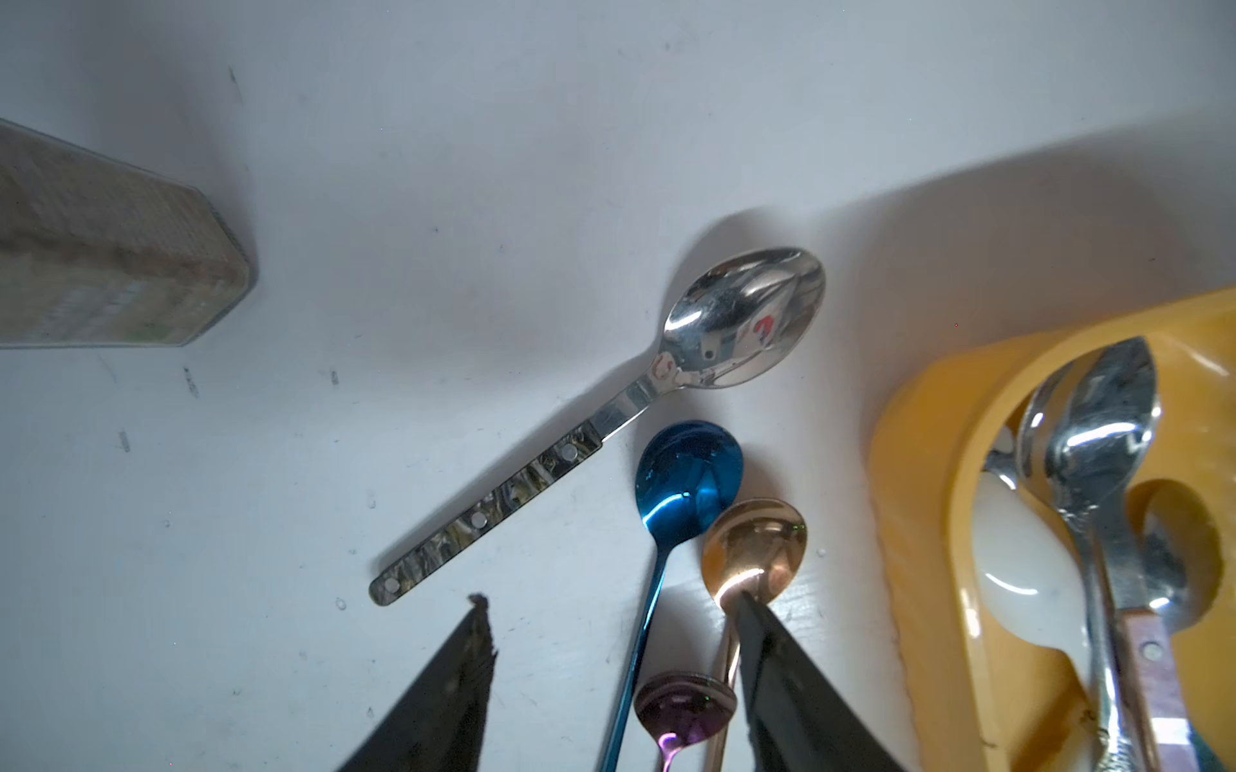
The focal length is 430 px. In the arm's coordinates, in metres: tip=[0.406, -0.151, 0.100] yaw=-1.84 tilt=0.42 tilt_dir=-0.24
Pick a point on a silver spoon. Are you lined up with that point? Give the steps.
Silver spoon: pixel (740, 317)
Going straight down, the gripper lands at: (618, 496)
Offset right in the image ≈ 0.043 m
Offset up in the image ≈ 0.068 m
Image right, in the arm's axes = (cos(yaw), sin(yaw)) = (cos(-1.84), sin(-1.84)) = (-0.266, -0.964)
Image up, in the arm's axes = (-sin(yaw), cos(yaw)) = (0.964, -0.266)
Move = offset right × image right + offset up × image up = 0.043 × (-0.266, -0.964) + 0.068 × (0.964, -0.266) = (0.054, -0.060) m
Goal = tip + move = (0.406, -0.151) + (0.054, -0.060) = (0.460, -0.211) m
Distance to move = √(0.054² + (-0.060)²) = 0.081 m
Lined up (within 0.02 m)? 0.081 ≥ 0.02, so no
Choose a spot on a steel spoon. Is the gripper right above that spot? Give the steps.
Steel spoon: pixel (757, 534)
Going straight down, the gripper lands at: (618, 496)
Offset right in the image ≈ 0.051 m
Offset up in the image ≈ -0.007 m
Image right, in the arm's axes = (cos(yaw), sin(yaw)) = (cos(-1.84), sin(-1.84)) = (-0.266, -0.964)
Image up, in the arm's axes = (-sin(yaw), cos(yaw)) = (0.964, -0.266)
Move = offset right × image right + offset up × image up = 0.051 × (-0.266, -0.964) + (-0.007) × (0.964, -0.266) = (-0.020, -0.047) m
Goal = tip + move = (0.406, -0.151) + (-0.020, -0.047) = (0.386, -0.198) m
Distance to move = √((-0.020)² + (-0.047)²) = 0.051 m
Lined up (within 0.02 m)? 0.051 ≥ 0.02, so no
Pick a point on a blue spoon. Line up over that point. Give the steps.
Blue spoon: pixel (689, 475)
Going straight down, the gripper lands at: (618, 496)
Offset right in the image ≈ 0.025 m
Offset up in the image ≈ 0.014 m
Image right, in the arm's axes = (cos(yaw), sin(yaw)) = (cos(-1.84), sin(-1.84)) = (-0.266, -0.964)
Image up, in the arm's axes = (-sin(yaw), cos(yaw)) = (0.964, -0.266)
Move = offset right × image right + offset up × image up = 0.025 × (-0.266, -0.964) + 0.014 × (0.964, -0.266) = (0.007, -0.028) m
Goal = tip + move = (0.406, -0.151) + (0.007, -0.028) = (0.413, -0.179) m
Distance to move = √(0.007² + (-0.028)²) = 0.029 m
Lined up before the move (within 0.02 m)? 0.029 ≥ 0.02, so no
